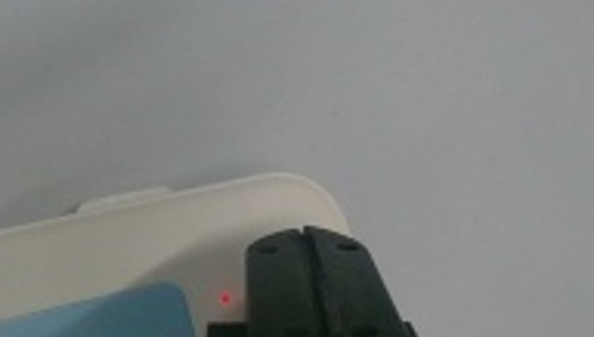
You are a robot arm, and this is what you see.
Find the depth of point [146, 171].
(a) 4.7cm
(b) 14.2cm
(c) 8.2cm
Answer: b
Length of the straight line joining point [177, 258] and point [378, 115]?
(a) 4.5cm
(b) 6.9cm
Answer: b
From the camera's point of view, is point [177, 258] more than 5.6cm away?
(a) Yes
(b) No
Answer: a
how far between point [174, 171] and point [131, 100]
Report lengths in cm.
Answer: 1.9cm
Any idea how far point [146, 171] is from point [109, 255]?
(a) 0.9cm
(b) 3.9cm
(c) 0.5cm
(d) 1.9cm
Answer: b
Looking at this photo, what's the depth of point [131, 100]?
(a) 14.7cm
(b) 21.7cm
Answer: a
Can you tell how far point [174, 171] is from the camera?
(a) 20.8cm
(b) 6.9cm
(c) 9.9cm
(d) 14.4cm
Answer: d
